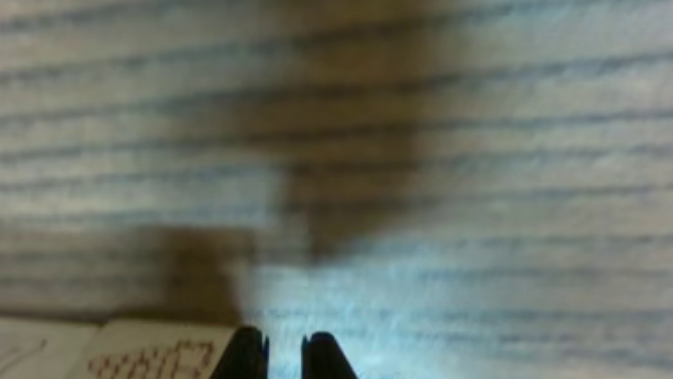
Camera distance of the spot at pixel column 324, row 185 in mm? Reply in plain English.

The z-distance from the camera to the spot at pixel column 324, row 185 is 106 mm.

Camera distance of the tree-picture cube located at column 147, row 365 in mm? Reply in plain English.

The z-distance from the camera to the tree-picture cube located at column 147, row 365 is 109 mm.

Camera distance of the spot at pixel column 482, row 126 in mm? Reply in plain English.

The z-distance from the camera to the spot at pixel column 482, row 126 is 101 mm.

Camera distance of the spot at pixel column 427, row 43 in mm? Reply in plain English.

The z-distance from the camera to the spot at pixel column 427, row 43 is 96 mm.

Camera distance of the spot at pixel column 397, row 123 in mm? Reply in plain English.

The z-distance from the camera to the spot at pixel column 397, row 123 is 101 mm.

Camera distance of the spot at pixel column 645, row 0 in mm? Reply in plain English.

The z-distance from the camera to the spot at pixel column 645, row 0 is 91 mm.

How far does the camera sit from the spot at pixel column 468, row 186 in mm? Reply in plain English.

The camera is separated from the spot at pixel column 468, row 186 by 105 mm.

